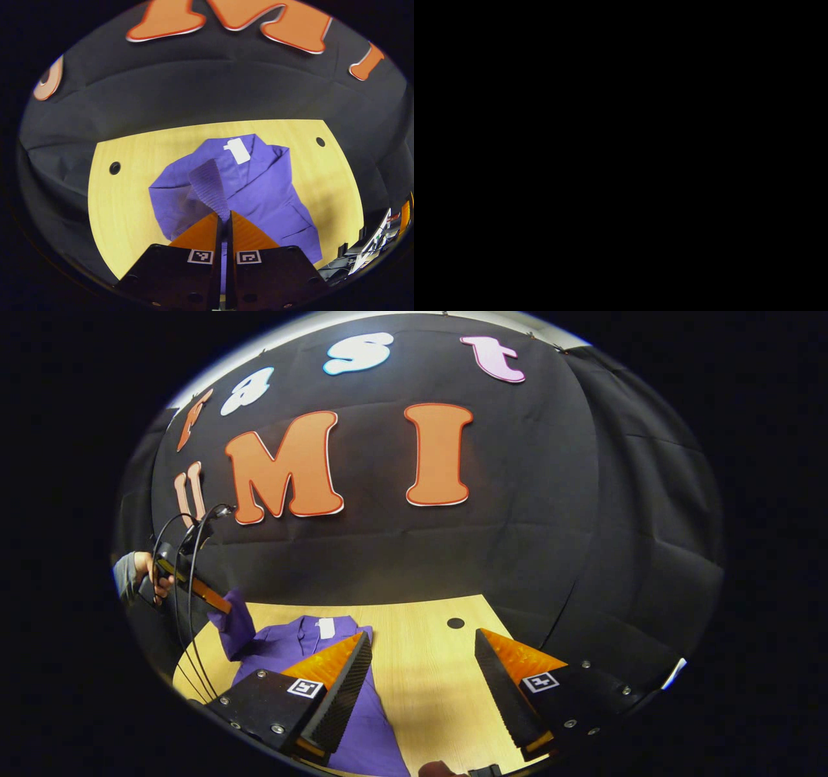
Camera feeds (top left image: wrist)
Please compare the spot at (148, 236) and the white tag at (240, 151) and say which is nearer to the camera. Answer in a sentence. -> In the depth comparison of the spot at (148, 236) and the white tag at (240, 151), the closer one is the spot at (148, 236).
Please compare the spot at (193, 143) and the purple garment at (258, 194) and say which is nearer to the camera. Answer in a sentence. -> In the depth comparison of the spot at (193, 143) and the purple garment at (258, 194), the closer one is the purple garment at (258, 194).
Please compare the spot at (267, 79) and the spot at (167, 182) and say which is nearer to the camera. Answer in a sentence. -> In the depth comparison of the spot at (267, 79) and the spot at (167, 182), the closer one is the spot at (267, 79).
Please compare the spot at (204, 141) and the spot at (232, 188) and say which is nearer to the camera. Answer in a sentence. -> In the depth comparison of the spot at (204, 141) and the spot at (232, 188), the closer one is the spot at (232, 188).
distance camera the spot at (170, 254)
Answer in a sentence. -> From where the picture was taken, the spot at (170, 254) is about 62 mm away.
